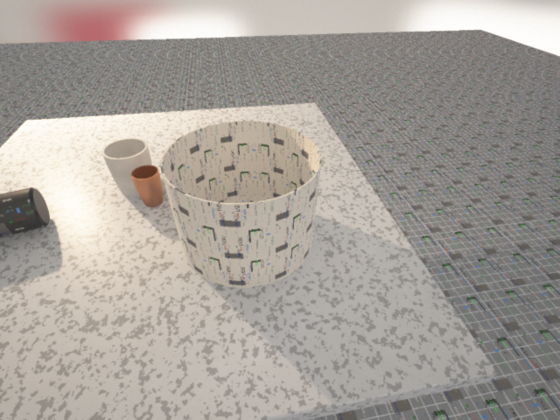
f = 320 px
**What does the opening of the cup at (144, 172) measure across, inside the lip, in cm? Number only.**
4.6

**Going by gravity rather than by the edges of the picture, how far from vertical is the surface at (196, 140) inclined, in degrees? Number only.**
0

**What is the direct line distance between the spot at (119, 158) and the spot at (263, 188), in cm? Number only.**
28.0

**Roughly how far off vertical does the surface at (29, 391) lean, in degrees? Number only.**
90

